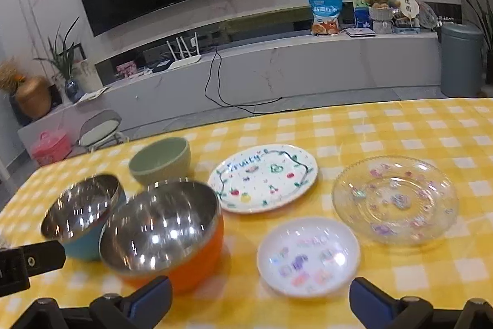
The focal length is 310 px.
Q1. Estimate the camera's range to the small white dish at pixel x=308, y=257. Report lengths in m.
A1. 0.29m

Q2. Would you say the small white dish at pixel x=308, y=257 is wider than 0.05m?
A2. yep

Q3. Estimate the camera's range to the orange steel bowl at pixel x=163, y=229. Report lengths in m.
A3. 0.31m

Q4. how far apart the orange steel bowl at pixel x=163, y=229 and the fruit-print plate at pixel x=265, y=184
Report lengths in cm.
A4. 14cm

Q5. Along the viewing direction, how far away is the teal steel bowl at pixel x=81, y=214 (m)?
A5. 0.36m

